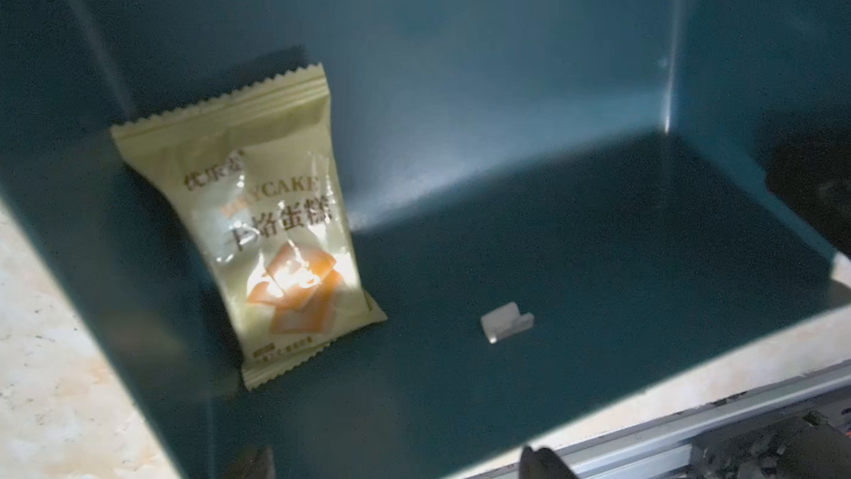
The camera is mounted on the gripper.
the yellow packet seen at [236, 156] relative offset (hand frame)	5 cm to the left, then 4 cm up, then 7 cm forward
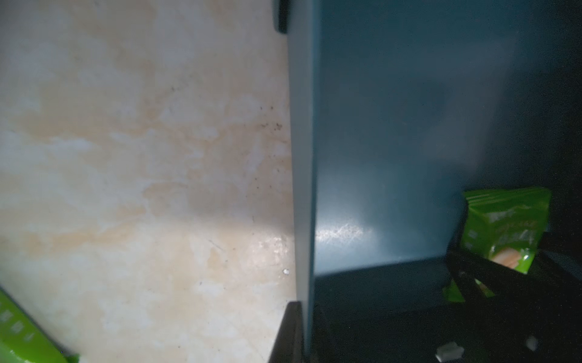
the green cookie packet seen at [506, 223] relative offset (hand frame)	12 cm to the right, then 2 cm up, then 3 cm forward
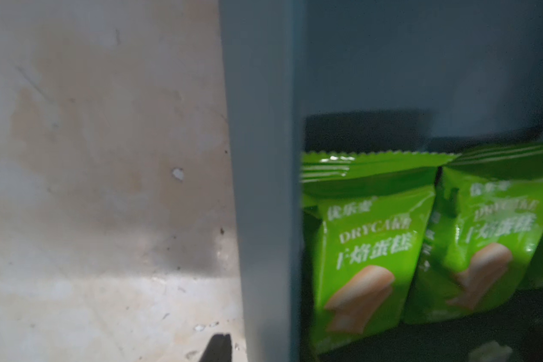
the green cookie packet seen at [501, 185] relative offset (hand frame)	8 cm to the right, then 4 cm up, then 2 cm forward
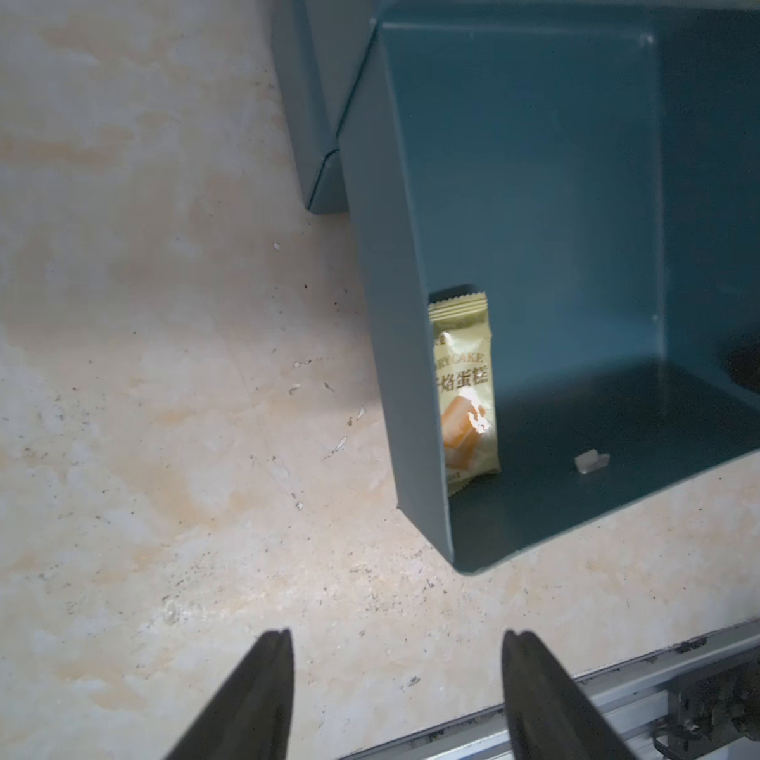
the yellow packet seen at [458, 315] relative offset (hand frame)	3 cm to the right, then 3 cm up, then 11 cm forward
